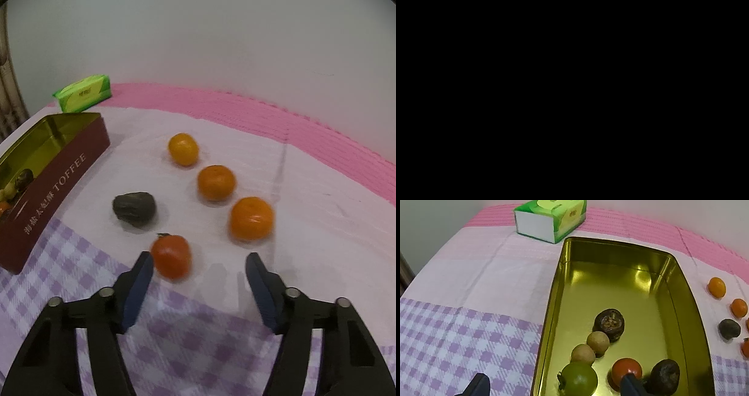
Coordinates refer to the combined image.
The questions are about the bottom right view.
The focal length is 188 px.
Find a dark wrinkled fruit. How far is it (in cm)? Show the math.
Position in the image: (608, 324)
Edge pixels: (597, 315), (623, 332)
Apparent size = √((623 − 597)² + (332 − 315)²) = 31 px
Actual size ≈ 3.6 cm
Distance = focal length × actual size / apparent size = 188 × 3.6 / 31 = 21.8 cm
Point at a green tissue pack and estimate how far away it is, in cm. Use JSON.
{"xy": [552, 217], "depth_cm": 28.3}
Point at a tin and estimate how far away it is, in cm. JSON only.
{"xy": [696, 312], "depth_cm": 17.5}
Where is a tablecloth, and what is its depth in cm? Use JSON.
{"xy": [459, 300], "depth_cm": 25.5}
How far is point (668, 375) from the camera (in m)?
0.16
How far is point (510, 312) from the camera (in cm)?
23.8
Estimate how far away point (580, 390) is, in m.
0.16
